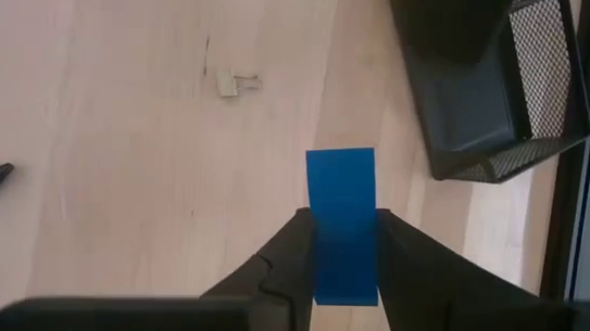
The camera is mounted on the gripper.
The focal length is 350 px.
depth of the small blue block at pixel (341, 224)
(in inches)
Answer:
About 4.0 inches
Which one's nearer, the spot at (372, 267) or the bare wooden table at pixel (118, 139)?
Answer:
The spot at (372, 267)
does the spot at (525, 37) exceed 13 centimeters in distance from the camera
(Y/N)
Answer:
Y
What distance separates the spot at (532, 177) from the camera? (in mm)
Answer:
About 307 millimeters
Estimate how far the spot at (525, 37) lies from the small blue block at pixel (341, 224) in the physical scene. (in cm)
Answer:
About 26.5 centimeters
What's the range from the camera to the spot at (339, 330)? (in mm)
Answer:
About 241 millimeters
